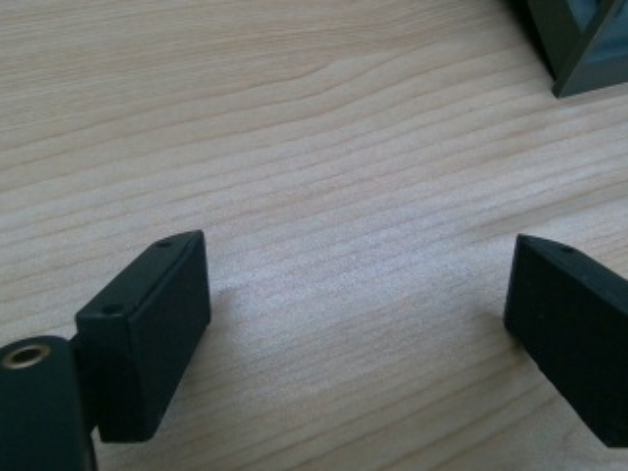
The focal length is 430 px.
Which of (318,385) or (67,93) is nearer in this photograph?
(318,385)

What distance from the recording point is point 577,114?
0.14m

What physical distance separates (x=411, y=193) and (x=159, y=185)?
0.246ft

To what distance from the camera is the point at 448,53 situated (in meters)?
0.15

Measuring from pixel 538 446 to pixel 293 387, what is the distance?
57 millimetres

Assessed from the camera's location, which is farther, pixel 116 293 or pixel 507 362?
pixel 507 362

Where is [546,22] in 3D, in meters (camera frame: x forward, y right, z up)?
(0.143, 0.079, 0.072)

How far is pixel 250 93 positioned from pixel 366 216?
61 mm

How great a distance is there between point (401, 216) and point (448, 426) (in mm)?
56

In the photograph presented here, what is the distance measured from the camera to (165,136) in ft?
0.45

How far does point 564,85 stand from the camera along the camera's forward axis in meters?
0.14

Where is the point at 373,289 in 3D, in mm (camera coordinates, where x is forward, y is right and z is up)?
(112, 16, -14)

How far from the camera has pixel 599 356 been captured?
67 mm

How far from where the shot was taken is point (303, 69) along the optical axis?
5.93 inches

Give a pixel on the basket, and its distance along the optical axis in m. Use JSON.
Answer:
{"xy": [627, 46], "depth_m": 0.135}

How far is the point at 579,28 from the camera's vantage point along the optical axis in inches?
5.09

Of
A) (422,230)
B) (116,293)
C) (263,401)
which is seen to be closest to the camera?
(116,293)

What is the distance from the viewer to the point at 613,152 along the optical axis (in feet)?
0.44
